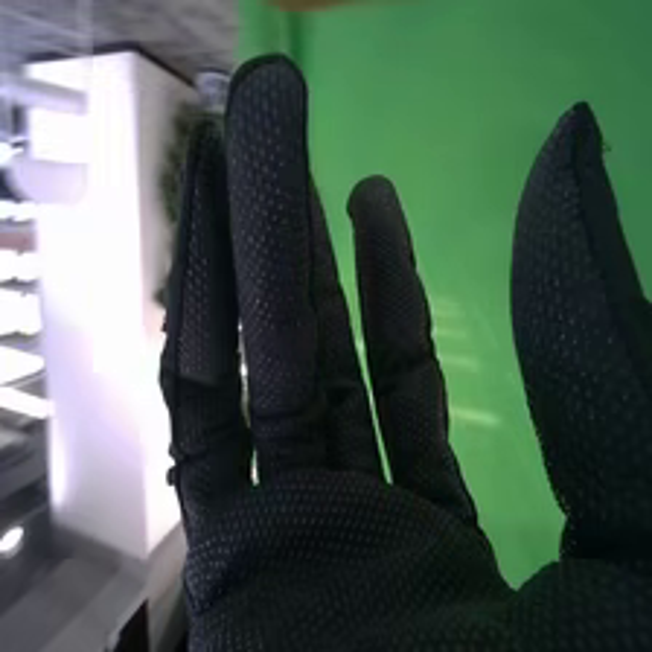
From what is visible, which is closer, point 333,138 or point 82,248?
point 333,138

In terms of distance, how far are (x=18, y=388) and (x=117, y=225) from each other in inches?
66.20

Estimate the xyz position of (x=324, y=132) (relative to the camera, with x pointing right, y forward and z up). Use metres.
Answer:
(-0.018, 1.217, 0.399)

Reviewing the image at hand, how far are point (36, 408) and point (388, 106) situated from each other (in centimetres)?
379.8

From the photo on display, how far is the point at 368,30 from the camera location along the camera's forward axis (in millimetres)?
1137

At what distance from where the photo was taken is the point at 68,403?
2805 millimetres

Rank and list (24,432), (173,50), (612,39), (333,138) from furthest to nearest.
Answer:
(24,432)
(173,50)
(333,138)
(612,39)

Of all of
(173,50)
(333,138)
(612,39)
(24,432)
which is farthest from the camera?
(24,432)

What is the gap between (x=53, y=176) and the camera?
2.30m

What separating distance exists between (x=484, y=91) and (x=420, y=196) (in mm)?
261

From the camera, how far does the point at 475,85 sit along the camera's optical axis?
103.6 cm

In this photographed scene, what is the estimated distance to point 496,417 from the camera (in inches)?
43.98

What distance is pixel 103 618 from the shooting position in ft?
8.42

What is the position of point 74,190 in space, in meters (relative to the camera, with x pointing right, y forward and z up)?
(-1.859, 2.373, 0.547)

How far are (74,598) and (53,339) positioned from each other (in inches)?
48.12

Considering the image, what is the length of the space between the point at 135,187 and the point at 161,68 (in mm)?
666

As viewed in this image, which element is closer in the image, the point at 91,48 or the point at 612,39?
the point at 612,39

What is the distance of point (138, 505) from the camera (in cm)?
275.9

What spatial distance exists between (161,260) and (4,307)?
1781 millimetres

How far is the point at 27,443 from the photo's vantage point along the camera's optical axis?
323.4 centimetres

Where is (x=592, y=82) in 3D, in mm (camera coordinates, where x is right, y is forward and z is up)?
(743, 921, 383)

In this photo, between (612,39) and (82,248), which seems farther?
(82,248)

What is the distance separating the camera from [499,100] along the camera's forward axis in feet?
3.33
